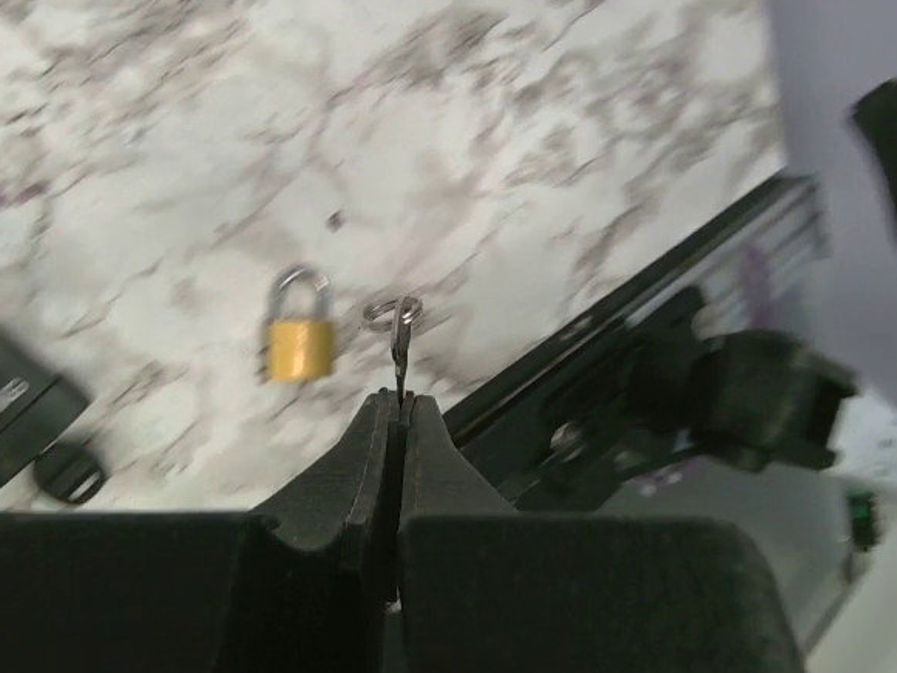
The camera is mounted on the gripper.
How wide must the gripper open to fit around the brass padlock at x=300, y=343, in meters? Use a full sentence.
The real-world width of the brass padlock at x=300, y=343 is close to 0.034 m.

